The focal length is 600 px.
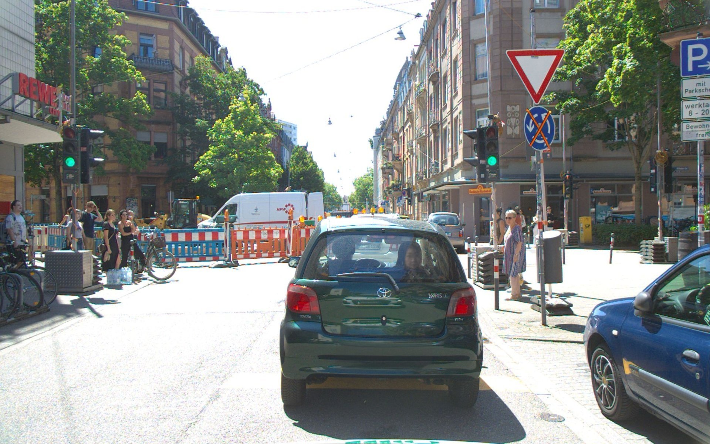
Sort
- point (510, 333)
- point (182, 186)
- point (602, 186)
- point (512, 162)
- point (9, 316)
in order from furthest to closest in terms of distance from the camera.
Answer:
point (182, 186) → point (602, 186) → point (512, 162) → point (9, 316) → point (510, 333)

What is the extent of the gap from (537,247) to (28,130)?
2067 cm

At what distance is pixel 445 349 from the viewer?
443 cm

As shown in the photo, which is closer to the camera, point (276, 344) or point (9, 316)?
point (276, 344)

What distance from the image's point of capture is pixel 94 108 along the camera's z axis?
3889 centimetres

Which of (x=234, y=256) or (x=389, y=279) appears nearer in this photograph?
(x=389, y=279)

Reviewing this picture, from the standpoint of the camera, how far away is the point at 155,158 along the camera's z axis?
44.1 m

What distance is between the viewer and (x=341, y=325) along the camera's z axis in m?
4.38

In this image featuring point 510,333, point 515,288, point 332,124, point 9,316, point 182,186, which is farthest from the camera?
point 332,124

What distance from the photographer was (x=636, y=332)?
4204 millimetres

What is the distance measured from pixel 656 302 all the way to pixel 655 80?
48.2 feet

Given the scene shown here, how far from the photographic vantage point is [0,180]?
16.5 m

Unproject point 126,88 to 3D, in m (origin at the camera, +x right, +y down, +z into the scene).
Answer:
(-17.29, -9.09, 44.06)

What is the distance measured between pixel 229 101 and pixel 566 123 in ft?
78.3

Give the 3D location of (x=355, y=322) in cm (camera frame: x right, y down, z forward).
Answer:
(-4, 75, 448)

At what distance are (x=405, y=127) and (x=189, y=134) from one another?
3261 centimetres

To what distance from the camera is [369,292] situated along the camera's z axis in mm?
4391

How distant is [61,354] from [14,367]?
554mm

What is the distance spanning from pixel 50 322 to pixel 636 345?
829cm

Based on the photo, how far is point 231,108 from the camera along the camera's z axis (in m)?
39.4

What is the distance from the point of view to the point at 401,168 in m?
73.2

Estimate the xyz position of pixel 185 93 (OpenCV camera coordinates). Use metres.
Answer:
(-14.36, -9.74, 48.88)

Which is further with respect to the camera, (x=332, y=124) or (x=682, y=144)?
(x=332, y=124)
